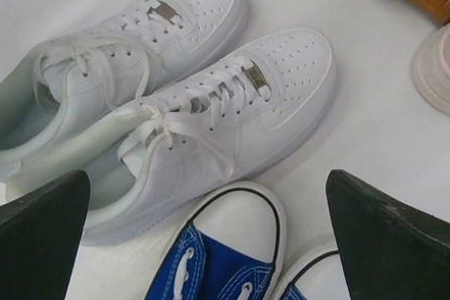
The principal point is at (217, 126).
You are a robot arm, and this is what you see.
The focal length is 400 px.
### Express the shoe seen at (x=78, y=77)'s location in a fingertip-centered frame whose axes match the camera (x right, y forward, z up). Units: cm.
(-9.6, 13.6, 5.6)

### vector from the fingertips to the white sneaker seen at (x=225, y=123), camera axes (x right, y forward, z up), in cm?
(0.9, 15.0, 2.2)

